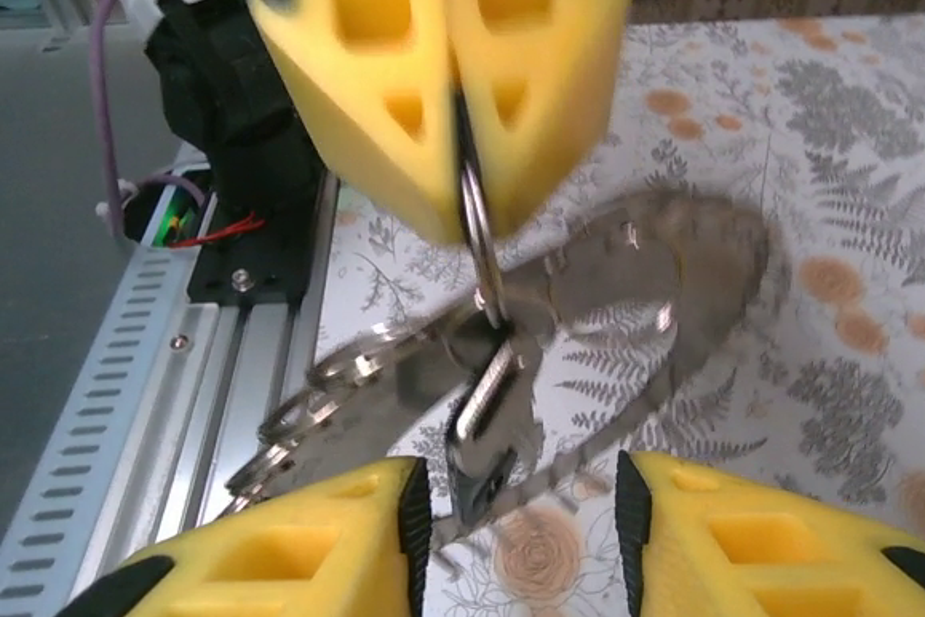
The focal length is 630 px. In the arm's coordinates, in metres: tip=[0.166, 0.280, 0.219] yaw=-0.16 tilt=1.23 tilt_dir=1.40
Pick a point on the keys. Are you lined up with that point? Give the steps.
Keys: pixel (492, 414)
Spot straight below the gripper: below the picture
Gap right in the picture ≈ -0.005 m
Gap up in the picture ≈ 0.008 m
Picture right, in the arm's axes = (cos(yaw), sin(yaw)) = (cos(-0.16), sin(-0.16)) = (0.987, -0.159)
Picture up, in the arm's axes = (-sin(yaw), cos(yaw)) = (0.159, 0.987)
Move = gap right × picture right + gap up × picture up = -0.005 × (0.987, -0.159) + 0.008 × (0.159, 0.987) = (-0.004, 0.009) m
New position = tip + move = (0.166, 0.280) + (-0.004, 0.009) = (0.162, 0.289) m
Length of the move = √((-0.004)² + 0.009²) = 0.010 m
Lined up (within 0.02 m)? 0.010 < 0.02, so yes
